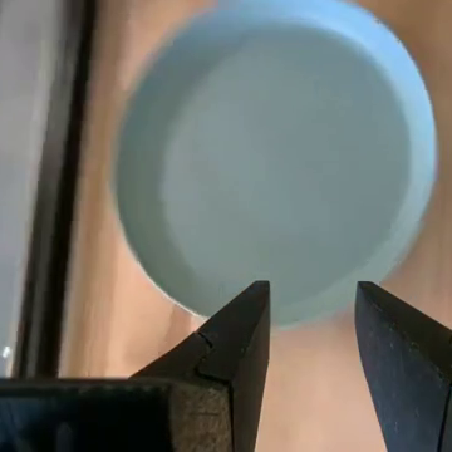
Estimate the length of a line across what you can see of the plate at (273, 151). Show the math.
True size ≈ 18.3 cm
Opposite edges: (116, 163), (435, 163)
Size in pixels = 435 - 116 = 319 px
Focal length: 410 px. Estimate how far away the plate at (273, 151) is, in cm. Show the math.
Depth = focal length * true size / size in pixels = 410 * 18.3 / 319 = 23.5 cm
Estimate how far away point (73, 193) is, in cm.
27.7
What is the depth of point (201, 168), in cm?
25.2
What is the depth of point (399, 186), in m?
0.22
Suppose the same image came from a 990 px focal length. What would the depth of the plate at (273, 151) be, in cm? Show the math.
Depth = focal length * true size / size in pixels = 990 * 18.3 / 319 = 56.8 cm
